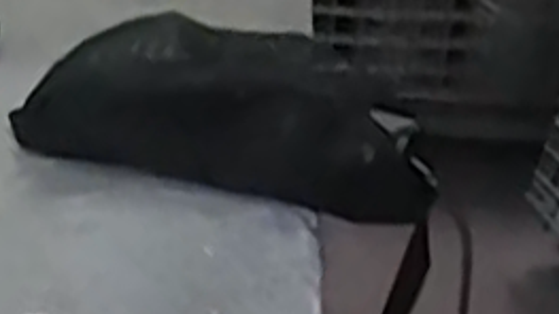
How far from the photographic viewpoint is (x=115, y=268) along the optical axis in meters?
0.70

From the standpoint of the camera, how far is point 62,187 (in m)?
0.78

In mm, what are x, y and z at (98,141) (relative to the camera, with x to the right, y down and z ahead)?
(-123, -11, 802)

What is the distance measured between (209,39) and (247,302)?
219mm

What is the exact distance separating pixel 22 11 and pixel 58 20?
38 millimetres

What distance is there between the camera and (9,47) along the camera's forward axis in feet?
3.09

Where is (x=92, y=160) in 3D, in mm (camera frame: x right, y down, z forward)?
(-128, 2, 805)

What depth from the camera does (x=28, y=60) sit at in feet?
3.03

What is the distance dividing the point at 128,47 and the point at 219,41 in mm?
65

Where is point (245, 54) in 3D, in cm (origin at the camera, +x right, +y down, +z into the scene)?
(-2.3, -7.0, 80.3)

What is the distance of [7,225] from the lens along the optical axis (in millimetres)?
746

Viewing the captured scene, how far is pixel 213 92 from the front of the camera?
78.9 cm

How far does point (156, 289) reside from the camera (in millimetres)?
687

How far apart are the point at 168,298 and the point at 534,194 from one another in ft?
4.47

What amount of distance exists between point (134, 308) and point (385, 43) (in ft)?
5.82

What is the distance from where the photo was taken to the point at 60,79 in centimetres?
82.9

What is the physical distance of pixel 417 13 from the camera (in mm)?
2345
